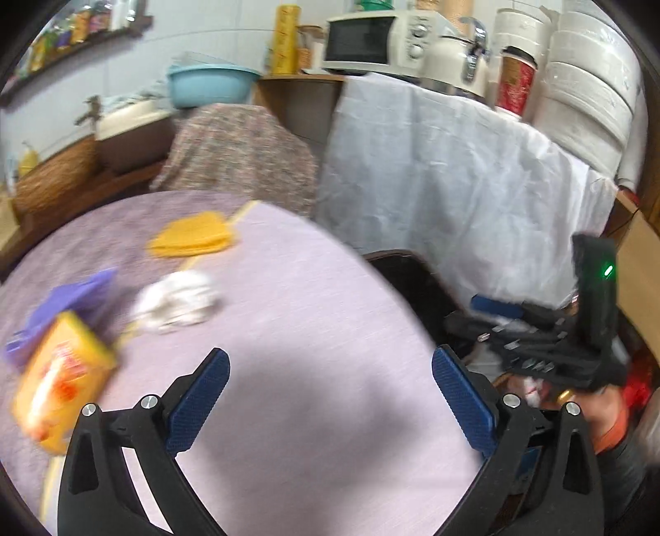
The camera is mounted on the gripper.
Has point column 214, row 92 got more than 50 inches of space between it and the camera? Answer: no
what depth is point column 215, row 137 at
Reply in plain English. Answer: Approximately 23.4 inches.
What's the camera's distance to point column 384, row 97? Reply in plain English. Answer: I'd estimate 20.4 inches.
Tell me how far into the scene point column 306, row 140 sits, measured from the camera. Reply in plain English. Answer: It's 42.3 inches away.
